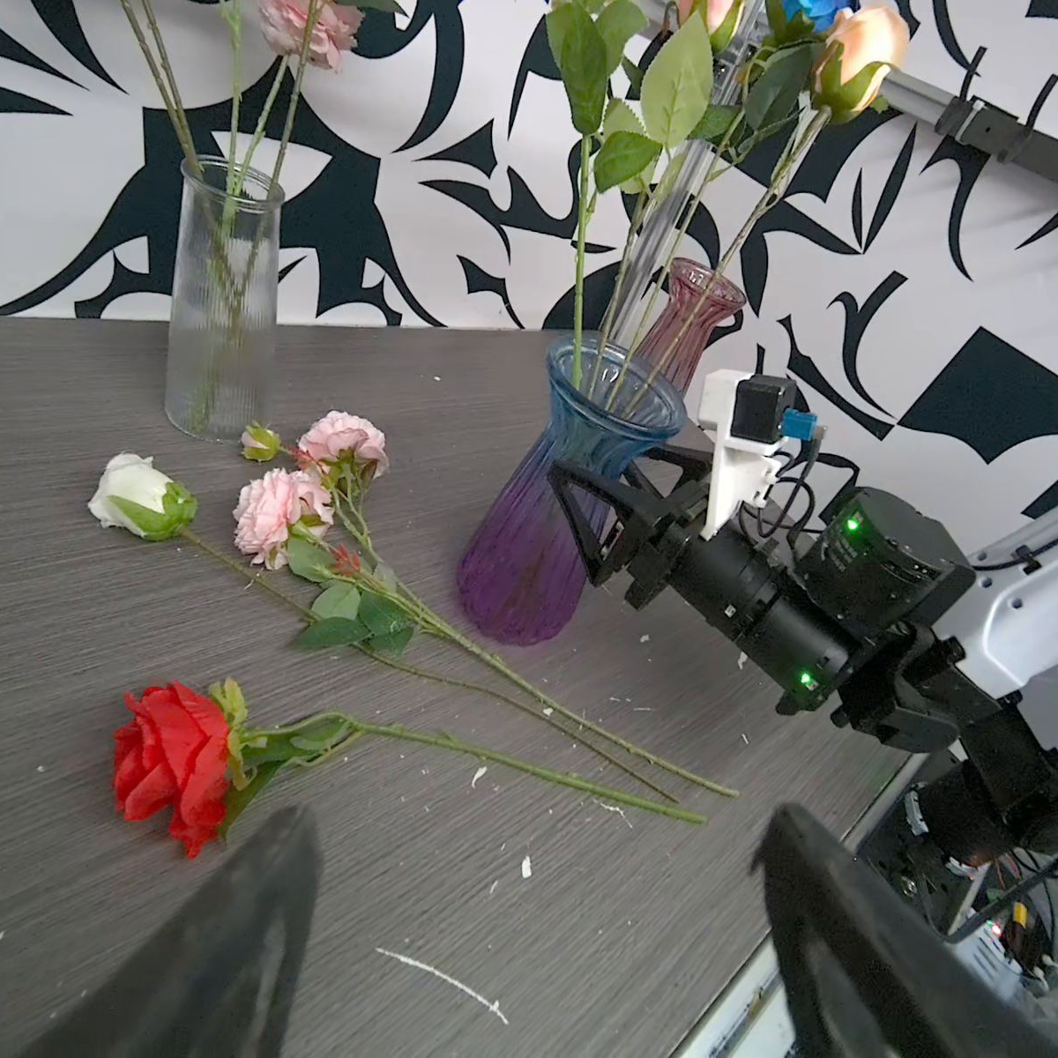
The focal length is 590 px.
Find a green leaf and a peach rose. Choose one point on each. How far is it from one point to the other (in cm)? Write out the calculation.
Green leaf: at (680, 75), depth ≈ 36.6 cm
Peach rose: at (286, 501), depth ≈ 43.8 cm
Difference across the image ≈ 36.8 cm
Depth difference = 43.8 − 36.6 = 7.2 cm
Distance = √(difference across the image² + depth difference²) = √(36.8² + 7.2²) = 37.5 cm
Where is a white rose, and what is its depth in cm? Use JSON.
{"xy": [138, 501], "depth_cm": 40.9}
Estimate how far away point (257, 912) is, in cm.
7.7
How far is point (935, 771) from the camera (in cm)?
56.1
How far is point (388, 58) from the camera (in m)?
0.617
